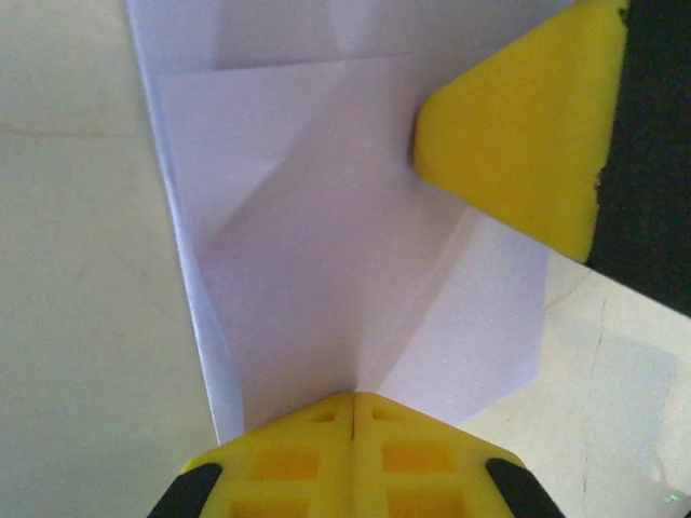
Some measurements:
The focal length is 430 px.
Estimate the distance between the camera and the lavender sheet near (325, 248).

3.2 inches

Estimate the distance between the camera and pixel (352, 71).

2.9 inches

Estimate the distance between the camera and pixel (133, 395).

2.7 inches

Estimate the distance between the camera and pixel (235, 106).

2.6 inches

